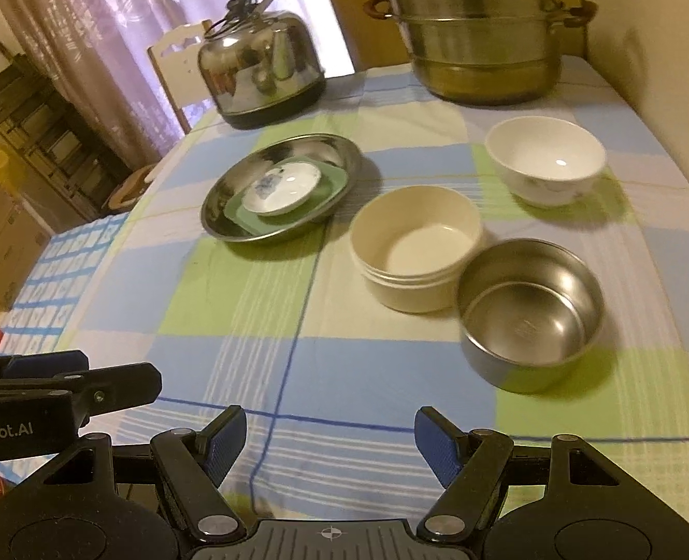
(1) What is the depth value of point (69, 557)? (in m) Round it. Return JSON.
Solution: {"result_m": 0.03}
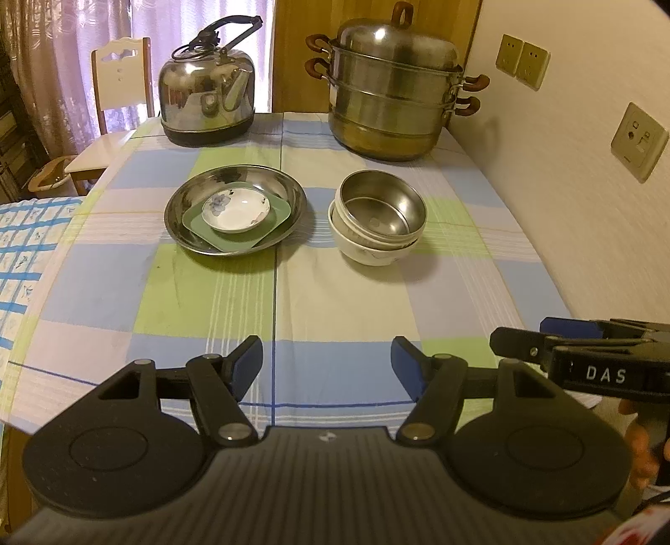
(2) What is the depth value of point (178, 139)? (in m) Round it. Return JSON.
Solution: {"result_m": 0.59}
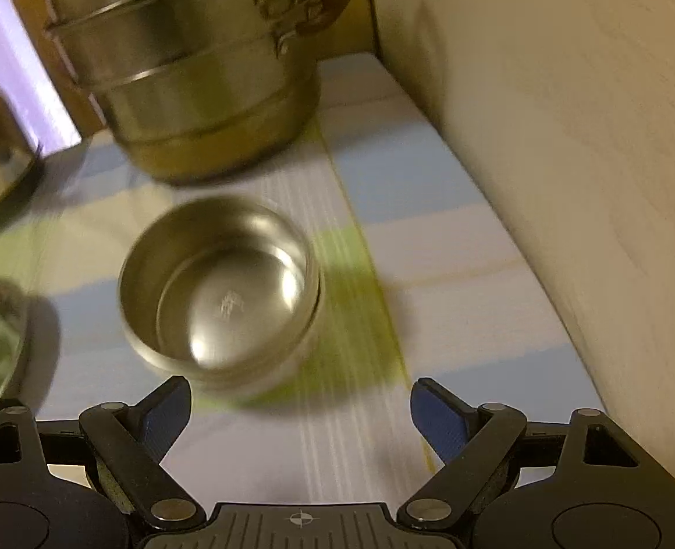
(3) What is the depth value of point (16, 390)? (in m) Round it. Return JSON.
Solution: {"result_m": 0.30}
